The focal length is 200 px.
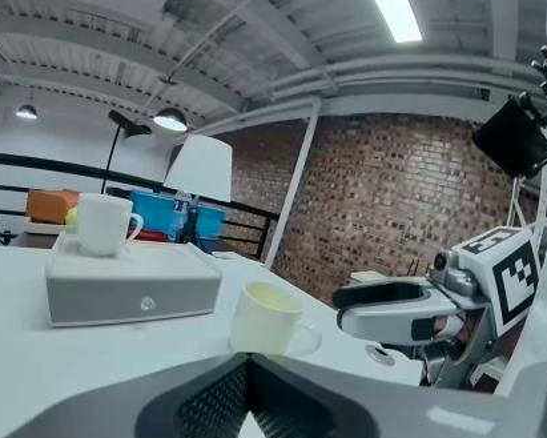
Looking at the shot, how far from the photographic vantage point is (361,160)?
212.6cm

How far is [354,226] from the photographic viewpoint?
2.039 meters

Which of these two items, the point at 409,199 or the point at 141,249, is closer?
the point at 141,249

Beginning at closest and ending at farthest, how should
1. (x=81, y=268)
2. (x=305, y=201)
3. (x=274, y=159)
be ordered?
(x=81, y=268)
(x=305, y=201)
(x=274, y=159)

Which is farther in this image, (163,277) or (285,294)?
(285,294)

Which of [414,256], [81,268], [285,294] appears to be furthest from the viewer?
[414,256]

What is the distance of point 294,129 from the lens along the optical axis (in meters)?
2.850

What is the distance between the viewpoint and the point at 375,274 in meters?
1.467

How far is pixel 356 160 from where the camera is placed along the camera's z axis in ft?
7.115

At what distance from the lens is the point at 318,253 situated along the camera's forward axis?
2.225m

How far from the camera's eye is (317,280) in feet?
7.105

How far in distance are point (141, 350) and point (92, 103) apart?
593.1 cm

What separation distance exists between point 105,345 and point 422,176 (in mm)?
2286

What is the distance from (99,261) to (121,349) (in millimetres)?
119

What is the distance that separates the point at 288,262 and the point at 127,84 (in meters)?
4.902

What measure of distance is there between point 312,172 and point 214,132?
2801mm

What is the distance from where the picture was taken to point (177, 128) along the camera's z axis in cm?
276.7

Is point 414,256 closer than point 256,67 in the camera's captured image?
Yes

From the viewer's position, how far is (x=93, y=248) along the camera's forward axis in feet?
0.687

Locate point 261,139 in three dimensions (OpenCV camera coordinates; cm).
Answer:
(-17.7, -131.8, 327.6)

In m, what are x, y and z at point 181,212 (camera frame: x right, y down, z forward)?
(-0.339, -0.032, 0.705)

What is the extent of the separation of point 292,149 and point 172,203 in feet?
7.697

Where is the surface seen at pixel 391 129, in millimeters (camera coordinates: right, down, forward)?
(1238, -956, 1962)
